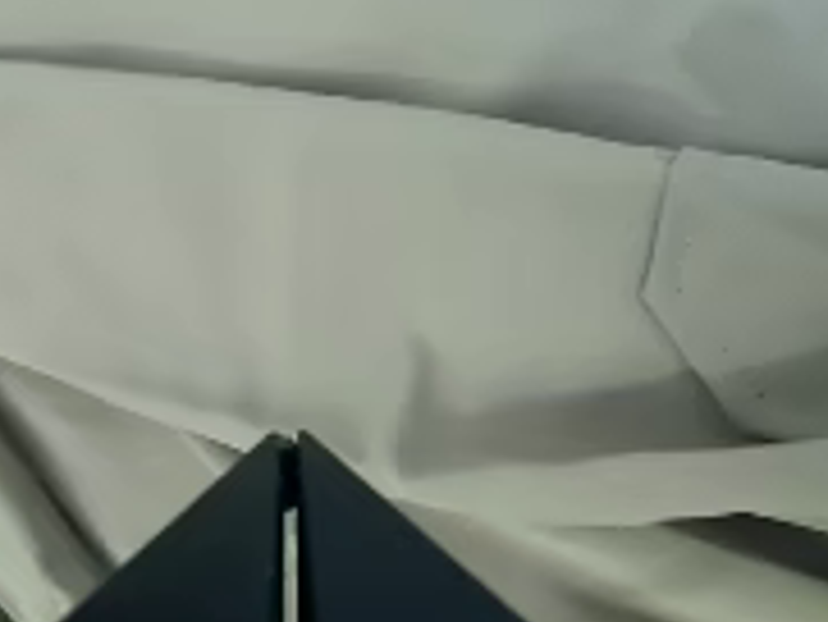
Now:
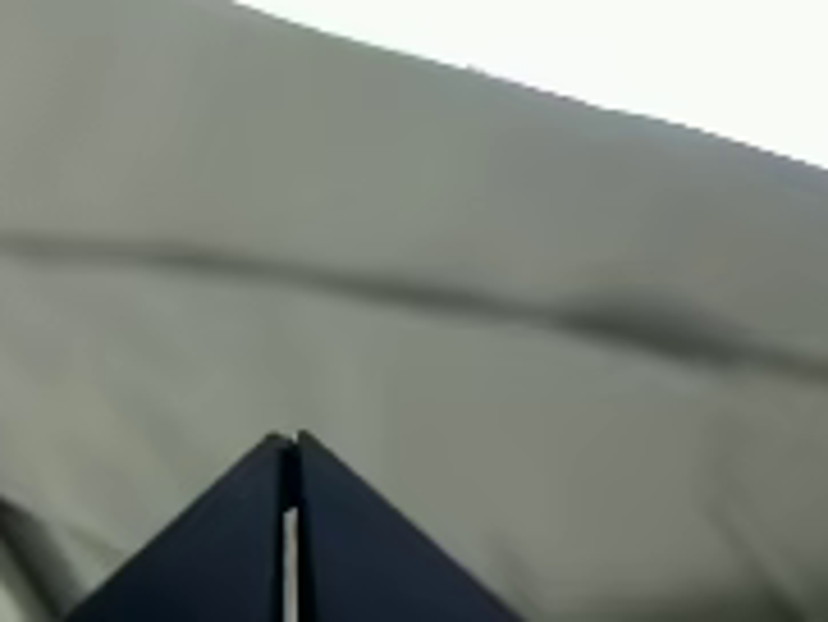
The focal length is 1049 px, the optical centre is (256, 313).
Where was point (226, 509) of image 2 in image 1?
on the gripper
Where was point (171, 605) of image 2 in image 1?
on the gripper
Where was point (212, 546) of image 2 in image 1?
on the gripper
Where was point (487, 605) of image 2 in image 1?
on the gripper
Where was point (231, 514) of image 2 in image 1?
on the gripper
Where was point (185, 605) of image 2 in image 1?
on the gripper
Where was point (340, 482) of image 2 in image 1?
on the gripper
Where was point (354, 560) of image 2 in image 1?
on the gripper
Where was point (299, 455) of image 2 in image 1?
on the gripper
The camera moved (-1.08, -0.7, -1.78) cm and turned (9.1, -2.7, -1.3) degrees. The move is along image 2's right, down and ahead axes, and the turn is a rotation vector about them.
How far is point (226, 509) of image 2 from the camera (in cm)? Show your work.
Same point in image 1: it moves with the camera, so can't triangulate
Estimated depth ≈ 16.0 cm
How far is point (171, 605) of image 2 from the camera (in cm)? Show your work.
Same point in image 1: it moves with the camera, so can't triangulate
Estimated depth ≈ 13.0 cm
